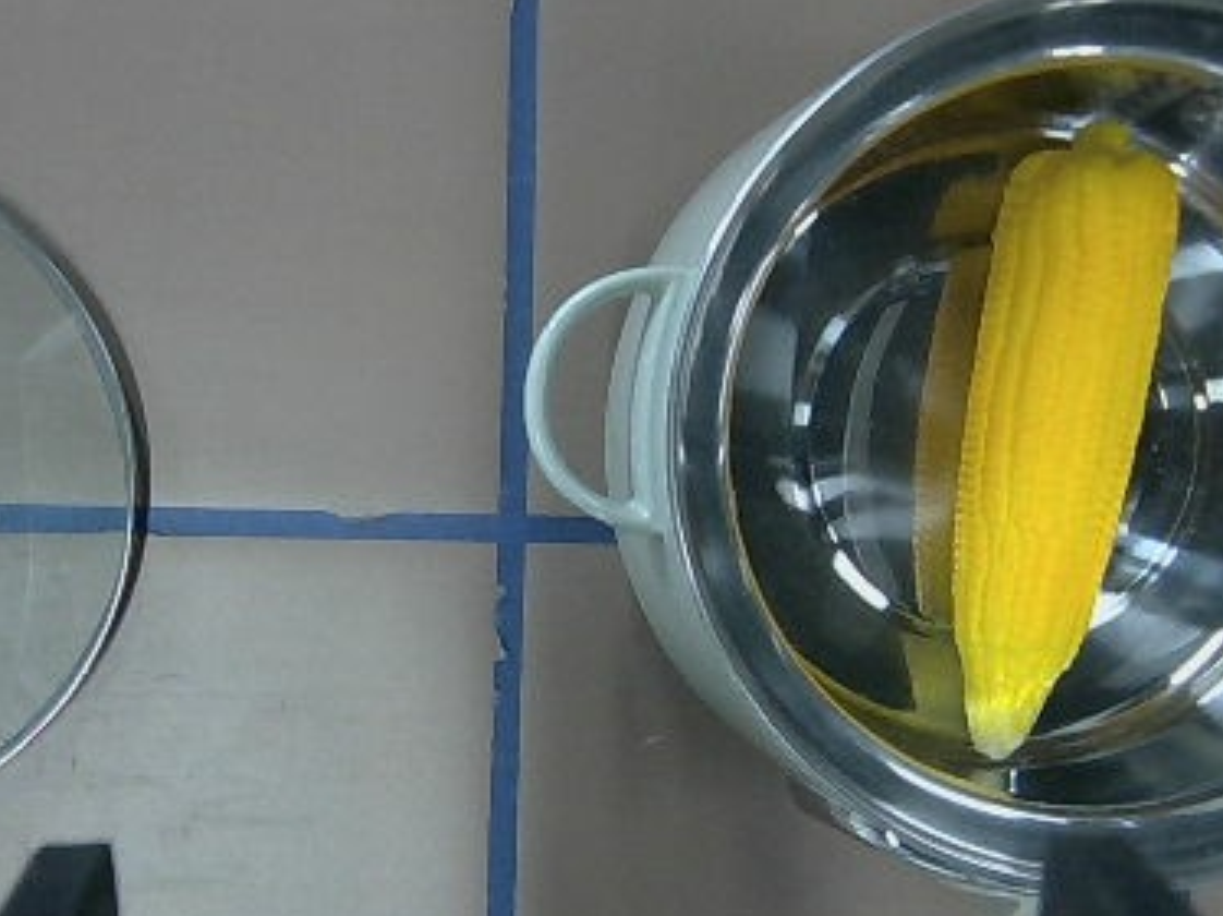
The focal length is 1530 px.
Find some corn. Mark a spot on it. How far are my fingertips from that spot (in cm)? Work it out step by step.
Where the fingertips would meet: at (575, 883), depth ≈ 15.9 cm
Corn: at (1087, 220), depth ≈ 43.5 cm
Ahead = object depth − fingertip depth = 43.5 − 15.9 = 27.6 cm
Right of the fingertips ≈ 16.6 cm
Down from the fingertips ≈ -12.1 cm
Distance = √(ahead² + right² + down²) = √(27.6² + 16.6² + (-12.1)²) = 34.4 cm
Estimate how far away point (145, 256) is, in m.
0.52
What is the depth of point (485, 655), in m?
0.53
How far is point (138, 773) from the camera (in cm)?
53.1
